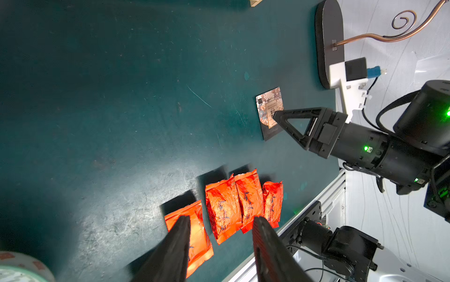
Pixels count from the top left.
- my fingertips and the red tea bag located at column 272, row 189: how far apart? A rough figure will do.
- about 10 in
- How far are the fingers' ends from the red sachet located at column 222, row 198? A rough figure will do.
- about 6 in
